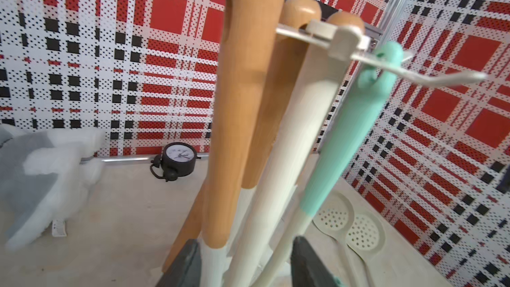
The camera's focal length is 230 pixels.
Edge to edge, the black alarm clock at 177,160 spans 0.110 metres.
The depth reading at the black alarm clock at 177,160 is 0.575 metres.
